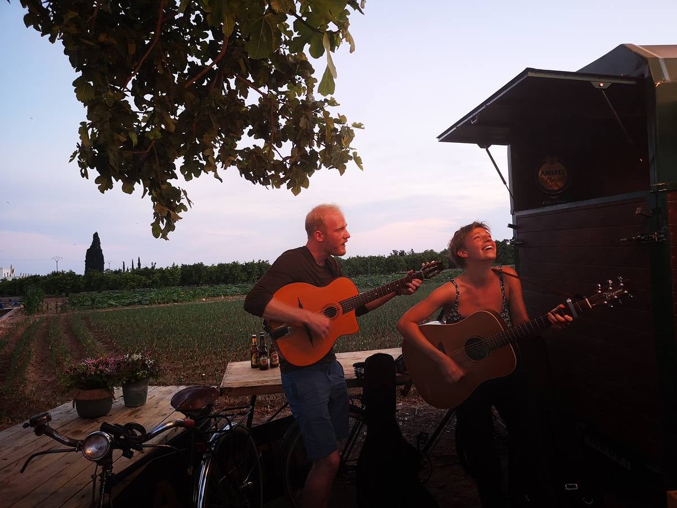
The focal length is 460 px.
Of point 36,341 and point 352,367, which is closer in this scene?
point 352,367

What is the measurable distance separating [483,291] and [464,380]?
2.42ft

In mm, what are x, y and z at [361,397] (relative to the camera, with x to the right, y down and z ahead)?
(203, 1244, 3963)

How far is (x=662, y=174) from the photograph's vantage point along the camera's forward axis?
3.26 metres

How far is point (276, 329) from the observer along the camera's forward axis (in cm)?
335

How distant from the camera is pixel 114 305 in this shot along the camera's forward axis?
82.9 ft

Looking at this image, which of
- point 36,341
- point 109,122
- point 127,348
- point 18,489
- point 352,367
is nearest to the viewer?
point 18,489

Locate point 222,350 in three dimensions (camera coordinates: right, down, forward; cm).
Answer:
(-274, 228, 1080)

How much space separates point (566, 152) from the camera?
5312 mm

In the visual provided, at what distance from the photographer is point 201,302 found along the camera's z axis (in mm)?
24172

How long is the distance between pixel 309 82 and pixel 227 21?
9.40 ft

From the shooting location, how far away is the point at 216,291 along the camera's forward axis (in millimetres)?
26078

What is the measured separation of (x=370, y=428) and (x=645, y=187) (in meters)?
3.99

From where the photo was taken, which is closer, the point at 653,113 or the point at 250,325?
the point at 653,113

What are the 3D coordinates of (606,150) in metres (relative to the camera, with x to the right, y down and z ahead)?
(2.97, -1.14, 5.08)

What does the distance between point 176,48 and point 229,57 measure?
49 centimetres

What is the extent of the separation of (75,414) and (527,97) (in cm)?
530

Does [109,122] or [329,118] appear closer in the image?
[109,122]

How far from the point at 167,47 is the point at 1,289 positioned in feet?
107

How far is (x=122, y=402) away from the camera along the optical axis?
16.0 ft

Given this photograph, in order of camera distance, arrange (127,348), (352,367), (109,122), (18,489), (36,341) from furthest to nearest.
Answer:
1. (36,341)
2. (127,348)
3. (352,367)
4. (109,122)
5. (18,489)

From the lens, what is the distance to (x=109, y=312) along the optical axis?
21.4 meters

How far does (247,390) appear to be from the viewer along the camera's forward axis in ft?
13.7
